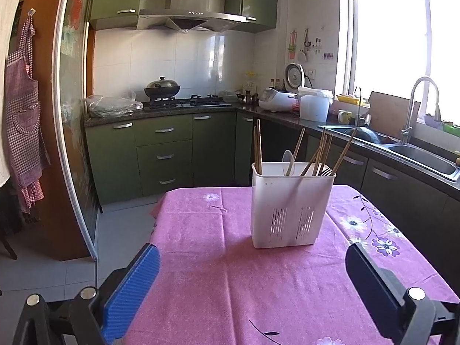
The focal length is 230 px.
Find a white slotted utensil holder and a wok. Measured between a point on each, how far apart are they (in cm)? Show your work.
White slotted utensil holder: at (291, 206), depth ≈ 38.9 cm
Wok: at (162, 88), depth ≈ 161.5 cm
Offset in the image plane ≈ 113.1 cm
Depth offset = 161.5 - 38.9 = 122.6 cm
Distance = √(offset in the image plane² + depth offset²) = √(113.1² + 122.6²) = 166.8 cm
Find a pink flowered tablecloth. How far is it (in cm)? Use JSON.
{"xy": [239, 295], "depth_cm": 32.3}
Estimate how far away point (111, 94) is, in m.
1.709
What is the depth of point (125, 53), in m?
1.625
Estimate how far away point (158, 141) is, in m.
1.653
